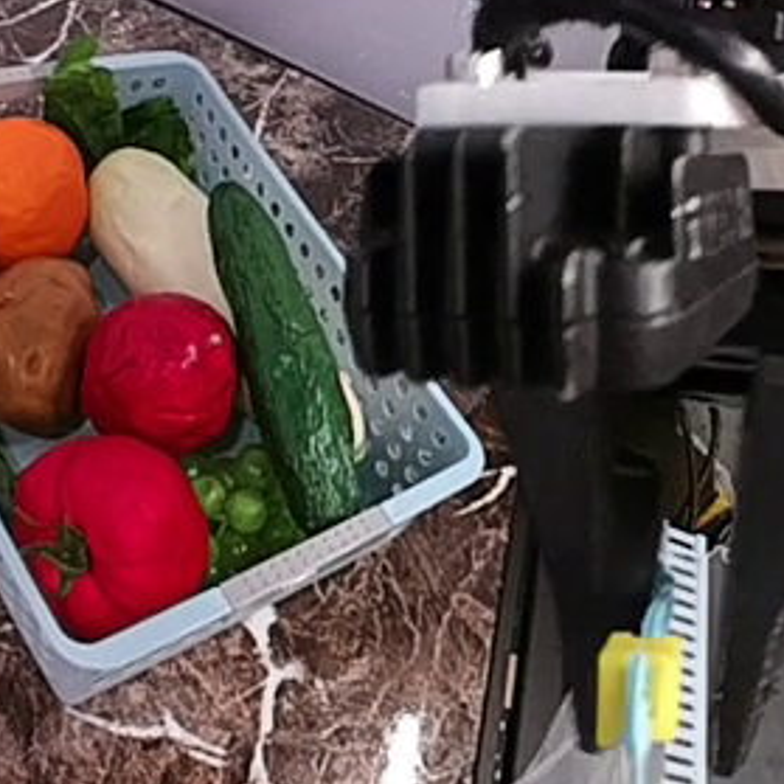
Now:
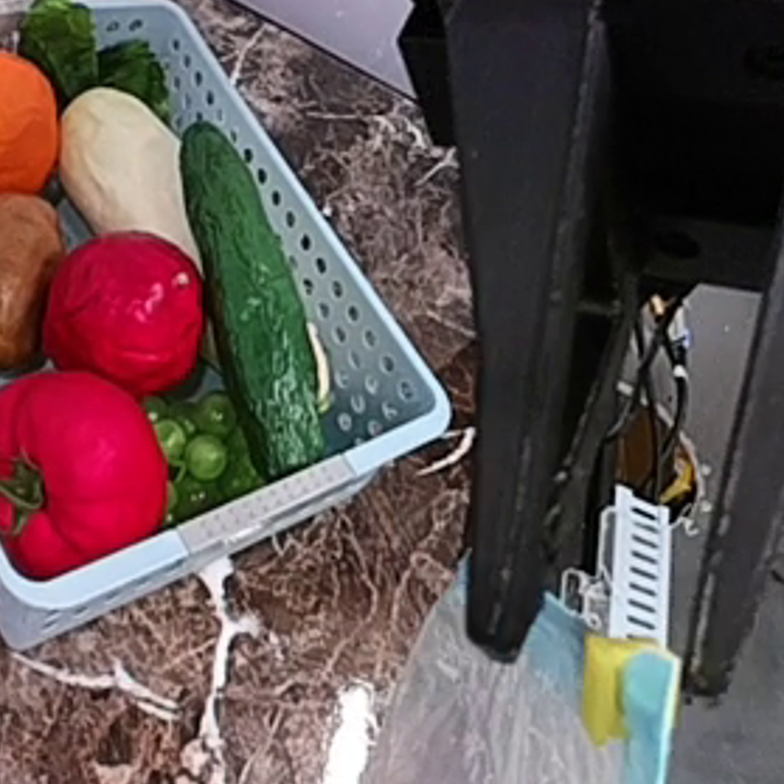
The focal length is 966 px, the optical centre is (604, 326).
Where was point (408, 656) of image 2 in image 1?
[452, 694]
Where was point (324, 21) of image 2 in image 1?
[347, 62]
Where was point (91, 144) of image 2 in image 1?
[120, 205]
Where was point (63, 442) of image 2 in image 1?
[105, 508]
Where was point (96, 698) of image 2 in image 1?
[148, 748]
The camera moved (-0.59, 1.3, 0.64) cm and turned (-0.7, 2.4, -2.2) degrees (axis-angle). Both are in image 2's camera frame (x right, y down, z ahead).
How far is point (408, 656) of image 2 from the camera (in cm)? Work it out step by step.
In image 1: (452, 694)
Lens distortion: too large to triangulate
Depth by eye ≈ 41.4 cm
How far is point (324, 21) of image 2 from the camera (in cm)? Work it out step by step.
In image 1: (347, 62)
Lens distortion: too large to triangulate
Depth by eye ≈ 73.0 cm
